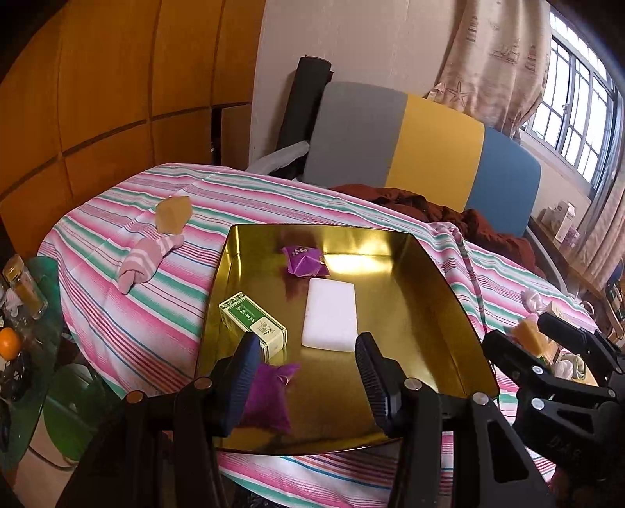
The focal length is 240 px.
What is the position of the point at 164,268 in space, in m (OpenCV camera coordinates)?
(-0.208, -0.007, 0.307)

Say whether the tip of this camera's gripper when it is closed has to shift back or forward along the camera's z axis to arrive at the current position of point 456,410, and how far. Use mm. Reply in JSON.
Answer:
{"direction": "back", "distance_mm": 77}

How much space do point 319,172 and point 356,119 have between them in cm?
30.4

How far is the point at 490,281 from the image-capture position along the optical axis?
382 millimetres

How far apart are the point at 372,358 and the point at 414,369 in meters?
0.198

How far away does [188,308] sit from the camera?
262 mm

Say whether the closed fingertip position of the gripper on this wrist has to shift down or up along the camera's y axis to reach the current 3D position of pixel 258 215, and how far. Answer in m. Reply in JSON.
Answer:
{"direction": "up", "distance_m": 0.141}

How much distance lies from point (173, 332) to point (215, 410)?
21.0cm

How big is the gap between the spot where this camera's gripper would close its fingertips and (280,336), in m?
0.093

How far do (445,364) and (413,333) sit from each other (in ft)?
0.192

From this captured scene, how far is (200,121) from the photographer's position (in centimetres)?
87.0

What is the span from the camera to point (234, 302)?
0.238 metres

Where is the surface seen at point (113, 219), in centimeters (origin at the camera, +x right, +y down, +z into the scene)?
(-41.8, -11.5, 38.4)

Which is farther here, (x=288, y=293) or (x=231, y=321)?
(x=288, y=293)

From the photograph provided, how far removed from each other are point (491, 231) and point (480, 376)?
0.737 metres

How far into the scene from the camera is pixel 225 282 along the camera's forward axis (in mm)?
279

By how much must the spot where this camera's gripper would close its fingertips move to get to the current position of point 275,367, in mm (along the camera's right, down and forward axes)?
(-27, 45, 62)

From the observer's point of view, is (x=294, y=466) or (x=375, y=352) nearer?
(x=375, y=352)

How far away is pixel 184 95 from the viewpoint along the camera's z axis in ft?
2.284

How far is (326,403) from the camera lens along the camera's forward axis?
20.2 centimetres

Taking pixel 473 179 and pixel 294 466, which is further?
pixel 473 179

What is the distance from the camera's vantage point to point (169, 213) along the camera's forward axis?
358 mm

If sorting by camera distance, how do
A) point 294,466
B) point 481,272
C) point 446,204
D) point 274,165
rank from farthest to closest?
point 446,204
point 274,165
point 481,272
point 294,466

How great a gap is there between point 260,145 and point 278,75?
475 millimetres

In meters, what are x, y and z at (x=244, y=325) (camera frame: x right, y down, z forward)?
(-0.059, 0.049, 0.217)

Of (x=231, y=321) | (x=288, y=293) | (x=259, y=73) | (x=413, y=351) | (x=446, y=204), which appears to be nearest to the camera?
(x=231, y=321)

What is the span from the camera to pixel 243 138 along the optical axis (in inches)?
49.66
